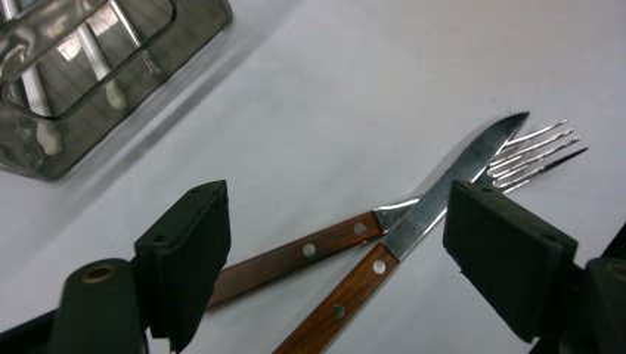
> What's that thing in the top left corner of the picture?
It's a see-through, smoky grey container with some long, light-coloured things visible in it.
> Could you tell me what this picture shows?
A robot gripper's two black fingers are held over a pale surface where a knife and a fork with wooden handles lie crossed, with a see-through grey container nearby.
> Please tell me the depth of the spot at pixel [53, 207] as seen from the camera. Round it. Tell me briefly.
The depth is 18 centimetres.
